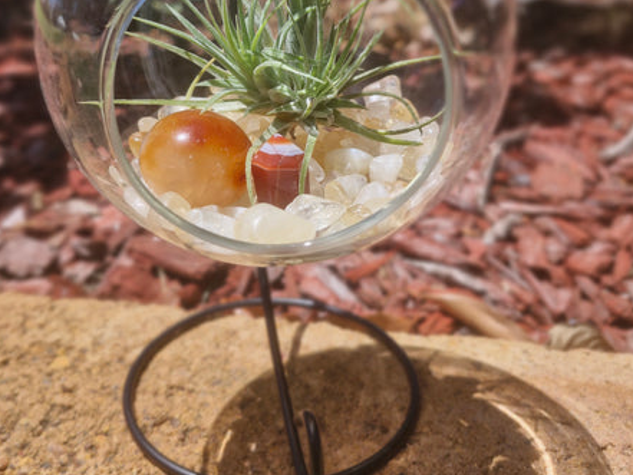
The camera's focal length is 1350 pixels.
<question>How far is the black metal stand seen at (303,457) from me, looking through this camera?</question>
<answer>The black metal stand seen at (303,457) sits about 36 cm away.</answer>
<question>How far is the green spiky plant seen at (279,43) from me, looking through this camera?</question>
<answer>The green spiky plant seen at (279,43) sits about 34 cm away.</answer>
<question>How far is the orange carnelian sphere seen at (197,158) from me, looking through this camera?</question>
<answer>The orange carnelian sphere seen at (197,158) sits about 32 cm away.</answer>
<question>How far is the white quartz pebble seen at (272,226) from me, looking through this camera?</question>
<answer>The white quartz pebble seen at (272,226) sits about 31 cm away.</answer>
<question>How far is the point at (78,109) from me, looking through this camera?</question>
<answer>The point at (78,109) sits about 34 cm away.</answer>
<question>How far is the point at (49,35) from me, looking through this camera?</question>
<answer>The point at (49,35) sits about 34 cm away.</answer>
